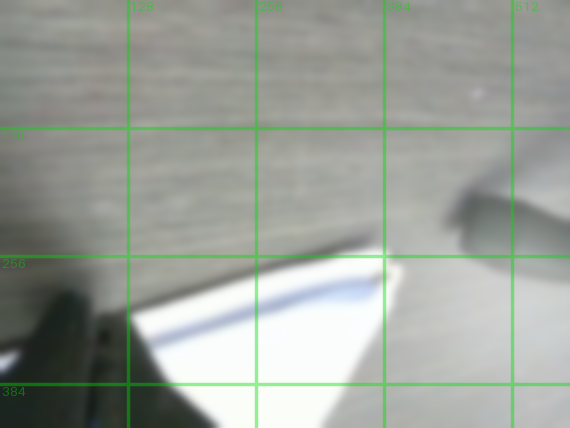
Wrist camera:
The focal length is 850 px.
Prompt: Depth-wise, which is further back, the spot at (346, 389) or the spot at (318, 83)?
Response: the spot at (346, 389)

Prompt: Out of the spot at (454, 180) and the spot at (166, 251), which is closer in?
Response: the spot at (166, 251)

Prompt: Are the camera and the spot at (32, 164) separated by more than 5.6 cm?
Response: yes

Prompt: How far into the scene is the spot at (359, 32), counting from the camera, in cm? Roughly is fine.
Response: 15 cm

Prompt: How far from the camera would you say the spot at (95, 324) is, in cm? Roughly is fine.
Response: 13 cm

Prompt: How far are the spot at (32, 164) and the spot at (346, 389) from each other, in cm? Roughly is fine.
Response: 15 cm

